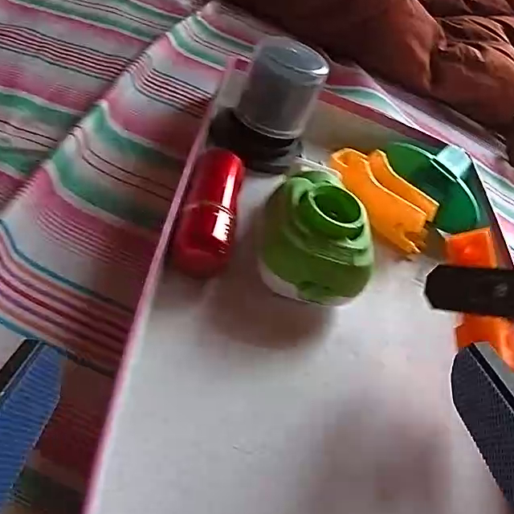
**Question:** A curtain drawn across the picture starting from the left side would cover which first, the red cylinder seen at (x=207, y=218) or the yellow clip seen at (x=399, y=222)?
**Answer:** the red cylinder

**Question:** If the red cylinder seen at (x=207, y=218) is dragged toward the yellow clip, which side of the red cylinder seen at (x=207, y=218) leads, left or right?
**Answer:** right

